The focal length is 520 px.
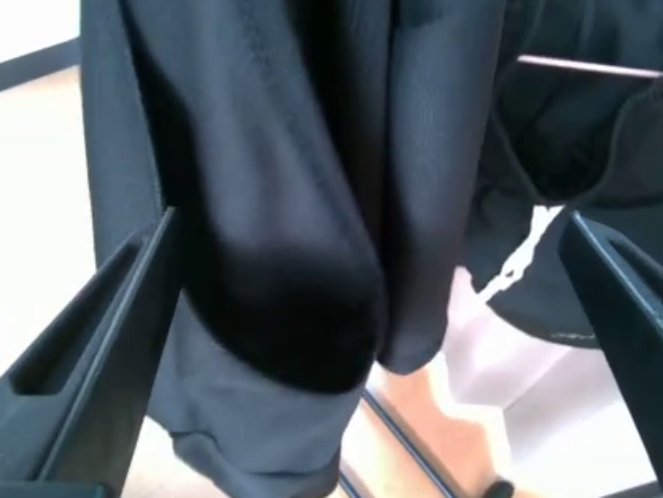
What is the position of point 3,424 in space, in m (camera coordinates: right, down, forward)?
(-0.053, 0.028, 0.082)

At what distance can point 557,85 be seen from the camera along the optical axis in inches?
14.39

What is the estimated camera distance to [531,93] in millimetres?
373

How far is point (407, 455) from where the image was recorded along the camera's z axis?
42.36 inches

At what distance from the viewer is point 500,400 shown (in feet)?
3.736

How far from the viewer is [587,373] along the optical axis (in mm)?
874

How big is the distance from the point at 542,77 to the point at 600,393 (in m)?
0.726

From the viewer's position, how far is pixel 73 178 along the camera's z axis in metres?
1.418

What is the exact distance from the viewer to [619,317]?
0.396ft

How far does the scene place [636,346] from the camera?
113mm

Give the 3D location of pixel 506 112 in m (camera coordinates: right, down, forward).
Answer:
(0.132, -0.103, 0.388)

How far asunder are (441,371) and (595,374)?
38.5cm

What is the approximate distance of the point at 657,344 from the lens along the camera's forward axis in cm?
10.5

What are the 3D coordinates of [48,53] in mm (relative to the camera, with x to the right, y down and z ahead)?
(-886, -612, 1608)
